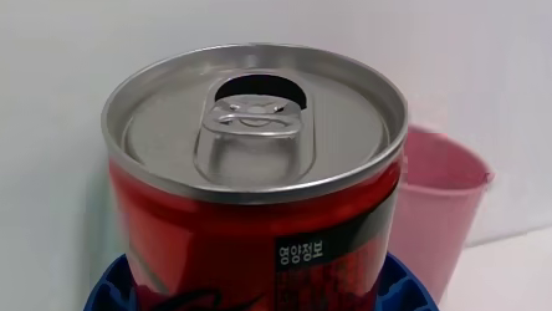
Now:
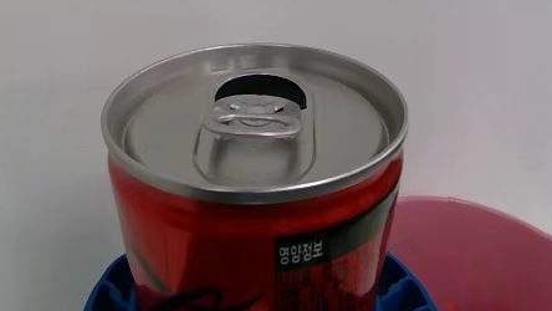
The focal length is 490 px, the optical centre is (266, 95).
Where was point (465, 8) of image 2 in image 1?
out of view
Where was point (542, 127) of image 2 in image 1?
[486, 106]
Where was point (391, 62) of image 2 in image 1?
[340, 10]
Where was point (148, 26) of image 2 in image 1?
out of view
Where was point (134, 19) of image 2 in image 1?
out of view
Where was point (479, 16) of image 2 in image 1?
out of view
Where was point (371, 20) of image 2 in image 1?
out of view
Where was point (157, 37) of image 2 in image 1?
out of view
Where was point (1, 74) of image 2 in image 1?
out of view
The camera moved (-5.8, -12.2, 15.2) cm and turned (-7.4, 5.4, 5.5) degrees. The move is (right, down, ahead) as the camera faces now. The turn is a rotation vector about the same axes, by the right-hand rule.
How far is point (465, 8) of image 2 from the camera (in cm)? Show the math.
In image 1: out of view, so can't triangulate
Depth: about 31.5 cm
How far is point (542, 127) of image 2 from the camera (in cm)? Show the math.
In image 1: (486, 106)
Lens distortion: small
With the camera's turn undone = (486, 106) rotated by (7.4, -5.4, -5.5) degrees = (431, 25)
Shift in x = 431 - 542 = -111 px
Pixels from centre = 431 - 266 = 165 px
Depth = (focal length * move right - pixels from centre * move ahead) / shift = (490 * (-5.8) - 165 * 15.2) / (-111) = (-2842 - 2508) / (-111) = -5350 / (-111) = 48.2 cm
